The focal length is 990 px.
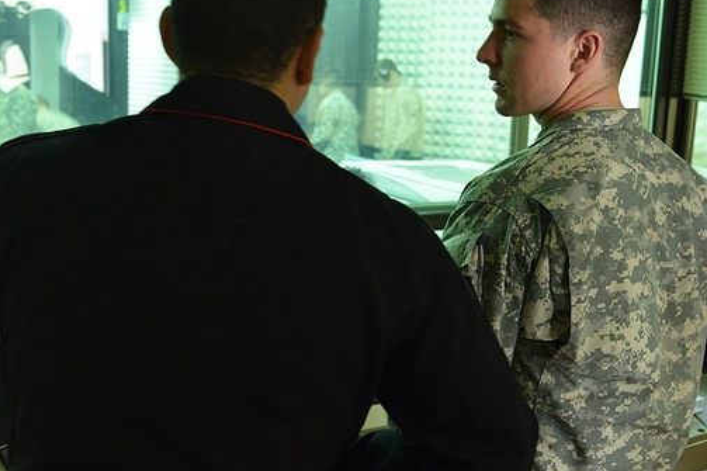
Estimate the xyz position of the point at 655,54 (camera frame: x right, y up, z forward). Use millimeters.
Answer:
(1104, 661, 3623)

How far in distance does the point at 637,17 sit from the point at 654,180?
9.3 inches

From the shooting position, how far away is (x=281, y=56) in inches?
37.9

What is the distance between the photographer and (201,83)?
0.94 meters

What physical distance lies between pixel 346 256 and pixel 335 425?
17 centimetres

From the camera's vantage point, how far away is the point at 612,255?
1.27 meters

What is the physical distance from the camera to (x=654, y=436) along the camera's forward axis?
137cm

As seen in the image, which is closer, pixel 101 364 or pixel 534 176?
pixel 101 364

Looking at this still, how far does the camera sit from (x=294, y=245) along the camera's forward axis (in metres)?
0.88

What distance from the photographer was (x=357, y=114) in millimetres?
3558

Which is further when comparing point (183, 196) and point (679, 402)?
point (679, 402)

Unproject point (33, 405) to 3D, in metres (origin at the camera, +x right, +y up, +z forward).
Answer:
(-0.30, -0.16, 0.92)

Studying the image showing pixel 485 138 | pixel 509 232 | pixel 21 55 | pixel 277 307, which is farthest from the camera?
pixel 485 138

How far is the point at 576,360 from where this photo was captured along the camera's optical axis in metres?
1.28

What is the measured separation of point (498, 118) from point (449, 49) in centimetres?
31

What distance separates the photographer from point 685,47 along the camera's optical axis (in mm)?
3607

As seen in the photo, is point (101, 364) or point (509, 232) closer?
point (101, 364)

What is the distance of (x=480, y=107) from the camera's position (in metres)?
3.66

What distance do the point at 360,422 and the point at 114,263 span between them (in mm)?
287

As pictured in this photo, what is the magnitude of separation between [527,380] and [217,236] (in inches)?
23.3

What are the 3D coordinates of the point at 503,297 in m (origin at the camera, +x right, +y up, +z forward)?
(0.20, -0.08, 1.28)

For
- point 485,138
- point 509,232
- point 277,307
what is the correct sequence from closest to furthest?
point 277,307 < point 509,232 < point 485,138

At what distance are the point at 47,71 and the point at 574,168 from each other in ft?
7.09
